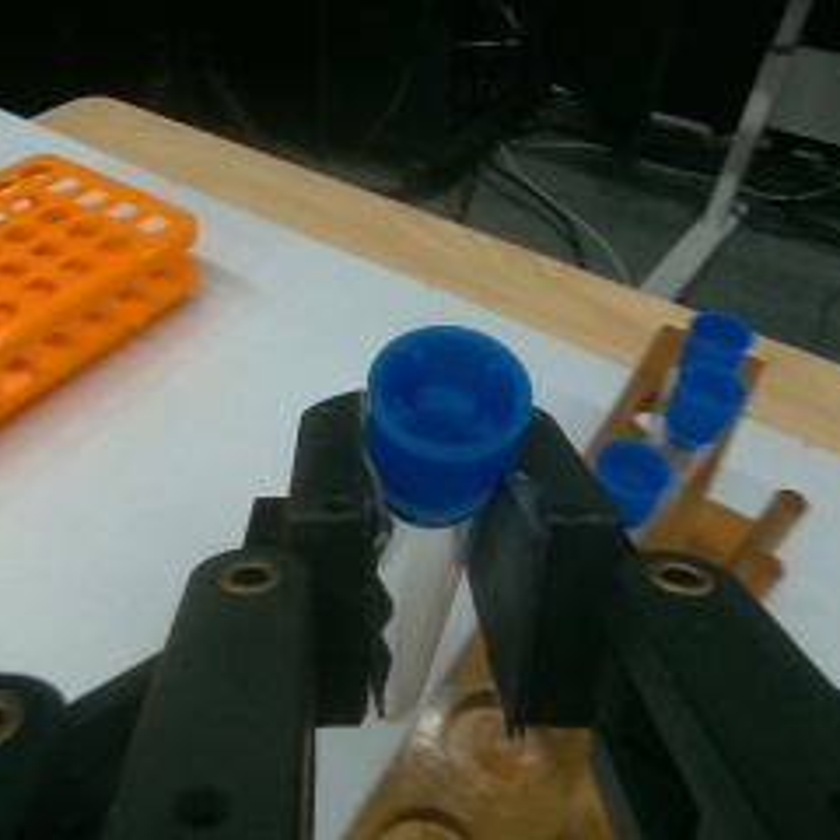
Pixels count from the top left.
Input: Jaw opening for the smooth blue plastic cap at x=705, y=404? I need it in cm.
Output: Roughly 1.4 cm.
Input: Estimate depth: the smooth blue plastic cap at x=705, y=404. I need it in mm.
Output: It's 182 mm away.
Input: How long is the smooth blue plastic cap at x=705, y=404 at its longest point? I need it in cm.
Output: Probably 2.1 cm.
